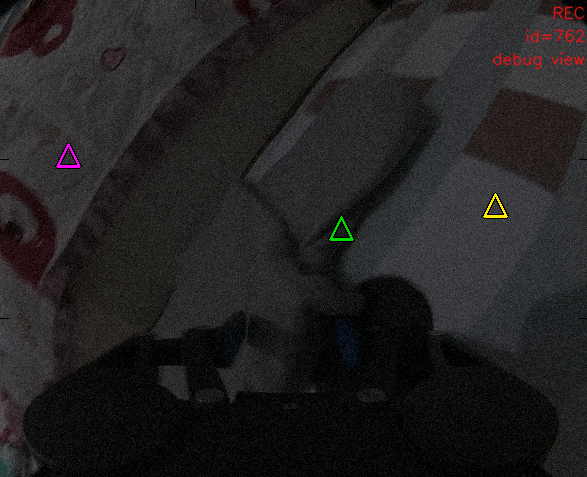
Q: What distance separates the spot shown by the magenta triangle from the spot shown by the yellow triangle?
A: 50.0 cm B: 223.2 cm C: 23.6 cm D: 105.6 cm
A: A: 50.0 cm
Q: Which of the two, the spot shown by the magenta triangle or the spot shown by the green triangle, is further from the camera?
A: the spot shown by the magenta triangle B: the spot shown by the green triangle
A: A: the spot shown by the magenta triangle
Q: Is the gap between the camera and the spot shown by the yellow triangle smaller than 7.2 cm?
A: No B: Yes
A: A: No
